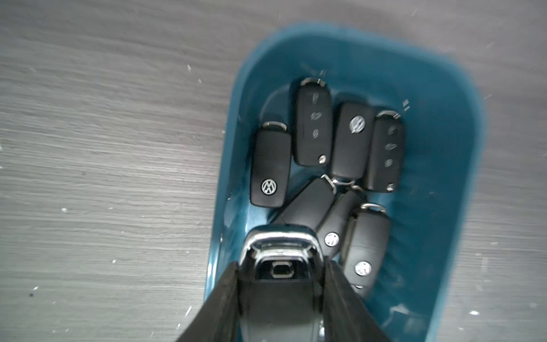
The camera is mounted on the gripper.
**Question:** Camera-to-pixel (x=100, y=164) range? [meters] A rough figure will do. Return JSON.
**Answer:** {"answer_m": 0.16}

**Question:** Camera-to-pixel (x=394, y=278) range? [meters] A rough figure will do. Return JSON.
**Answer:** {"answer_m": 0.16}

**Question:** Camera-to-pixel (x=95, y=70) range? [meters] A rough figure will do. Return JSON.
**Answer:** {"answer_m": 0.15}

